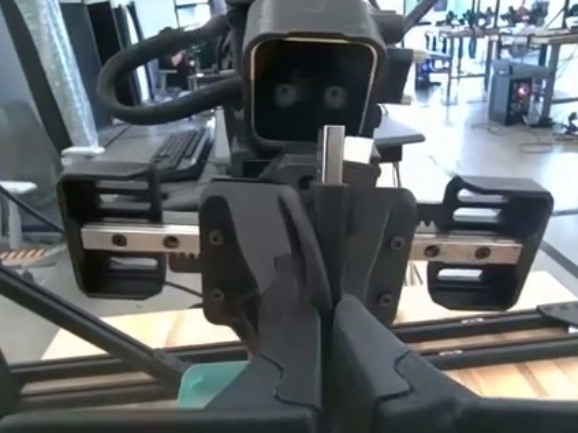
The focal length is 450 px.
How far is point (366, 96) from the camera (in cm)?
16.5
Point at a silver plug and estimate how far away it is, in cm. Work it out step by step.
Position in the image: (331, 146)
Opposite edges: (332, 126), (332, 185)
Span in the image = 185 - 126 = 59 px
Actual span ≈ 1.5 cm
Depth = focal length × actual span / span in the image = 450 × 1.5 / 59 = 11.4 cm
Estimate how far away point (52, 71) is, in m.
4.569
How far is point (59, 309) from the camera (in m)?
0.471
